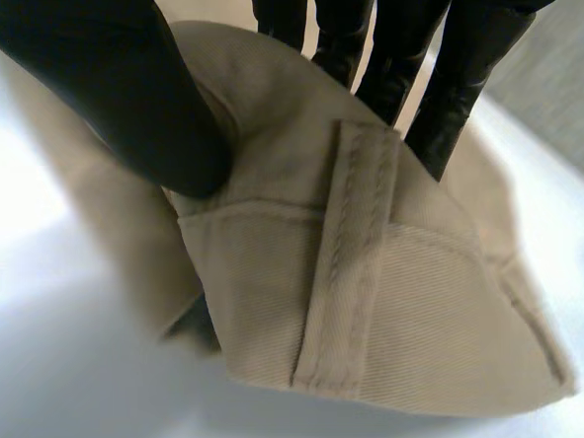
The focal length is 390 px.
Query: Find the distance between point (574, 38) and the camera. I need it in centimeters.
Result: 55.3 cm
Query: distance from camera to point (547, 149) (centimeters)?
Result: 60.0 cm
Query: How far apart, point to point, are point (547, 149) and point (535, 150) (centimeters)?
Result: 7.5 cm
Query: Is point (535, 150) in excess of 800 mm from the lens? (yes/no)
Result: no
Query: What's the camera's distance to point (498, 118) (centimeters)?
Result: 56.4 cm
